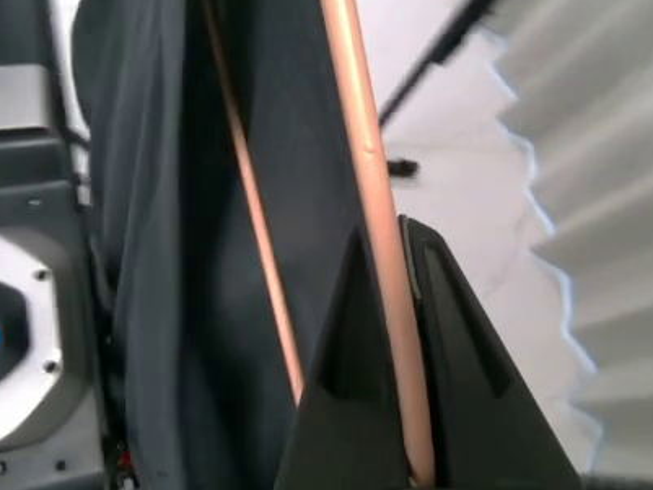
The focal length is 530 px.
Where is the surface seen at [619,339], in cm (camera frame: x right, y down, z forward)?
(70.7, 22.7, 123.7)

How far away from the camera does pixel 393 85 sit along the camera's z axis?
144.3 cm

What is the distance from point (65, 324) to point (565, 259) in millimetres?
1305

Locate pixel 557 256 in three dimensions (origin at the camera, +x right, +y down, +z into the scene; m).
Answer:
(0.619, 0.030, 1.386)

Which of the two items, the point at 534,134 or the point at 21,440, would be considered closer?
the point at 21,440

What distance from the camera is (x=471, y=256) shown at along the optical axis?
53.32 inches

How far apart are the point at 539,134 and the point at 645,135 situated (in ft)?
1.129

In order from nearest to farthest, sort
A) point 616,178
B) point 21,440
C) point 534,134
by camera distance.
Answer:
1. point 21,440
2. point 616,178
3. point 534,134

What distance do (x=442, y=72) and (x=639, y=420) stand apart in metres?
1.041

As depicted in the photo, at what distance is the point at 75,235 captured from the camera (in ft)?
1.244

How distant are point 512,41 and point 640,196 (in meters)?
0.625

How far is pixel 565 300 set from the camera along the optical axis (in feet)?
4.579

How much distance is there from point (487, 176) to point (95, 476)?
4.307ft

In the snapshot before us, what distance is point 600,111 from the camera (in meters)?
1.280

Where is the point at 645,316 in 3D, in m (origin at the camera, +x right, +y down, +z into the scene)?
(0.721, 0.162, 1.156)

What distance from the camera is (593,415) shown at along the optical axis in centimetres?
126.6

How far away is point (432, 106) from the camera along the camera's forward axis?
1.474m

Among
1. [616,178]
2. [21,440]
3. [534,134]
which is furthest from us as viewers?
[534,134]

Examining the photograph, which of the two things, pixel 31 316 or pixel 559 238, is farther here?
pixel 559 238

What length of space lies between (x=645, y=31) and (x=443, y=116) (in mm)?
520

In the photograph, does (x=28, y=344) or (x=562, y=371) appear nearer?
(x=28, y=344)

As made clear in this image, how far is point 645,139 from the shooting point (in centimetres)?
115.4

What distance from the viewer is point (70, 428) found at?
34.2cm
